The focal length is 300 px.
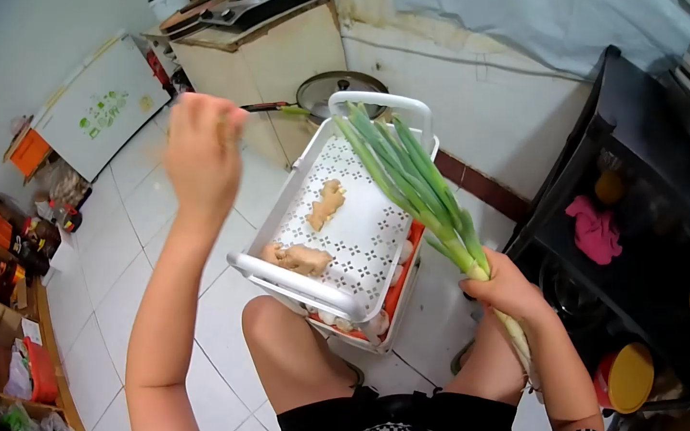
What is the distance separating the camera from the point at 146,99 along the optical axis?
5.512ft

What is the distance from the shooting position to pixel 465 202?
1105 millimetres

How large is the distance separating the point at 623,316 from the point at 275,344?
0.730m

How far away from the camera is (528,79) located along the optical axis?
63.0 cm

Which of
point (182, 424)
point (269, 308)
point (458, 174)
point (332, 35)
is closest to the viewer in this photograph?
point (182, 424)

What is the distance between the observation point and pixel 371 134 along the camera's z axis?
1.249ft

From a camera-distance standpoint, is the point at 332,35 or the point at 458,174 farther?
the point at 458,174

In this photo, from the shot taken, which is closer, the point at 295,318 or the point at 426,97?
the point at 295,318

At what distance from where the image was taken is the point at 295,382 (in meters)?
0.464

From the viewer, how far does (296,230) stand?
49.4 centimetres

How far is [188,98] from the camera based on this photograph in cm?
22.0

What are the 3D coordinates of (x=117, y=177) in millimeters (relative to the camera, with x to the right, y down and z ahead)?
(-1612, -307, 1644)

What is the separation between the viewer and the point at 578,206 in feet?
1.565

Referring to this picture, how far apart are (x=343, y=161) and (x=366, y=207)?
0.381 feet

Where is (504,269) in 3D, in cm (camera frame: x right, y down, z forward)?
(20.8, 6.7, 34.3)

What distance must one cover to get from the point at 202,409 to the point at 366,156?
1.070 m

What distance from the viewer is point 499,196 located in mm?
1051

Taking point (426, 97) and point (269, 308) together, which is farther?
point (426, 97)

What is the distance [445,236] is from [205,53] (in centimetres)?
99.6

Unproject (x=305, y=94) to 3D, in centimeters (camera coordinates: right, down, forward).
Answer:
(-13.8, -42.1, 96.3)

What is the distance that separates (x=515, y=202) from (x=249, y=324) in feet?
3.287

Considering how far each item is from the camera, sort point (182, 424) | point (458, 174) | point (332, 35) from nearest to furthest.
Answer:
point (182, 424), point (332, 35), point (458, 174)

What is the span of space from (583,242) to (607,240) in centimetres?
7.8
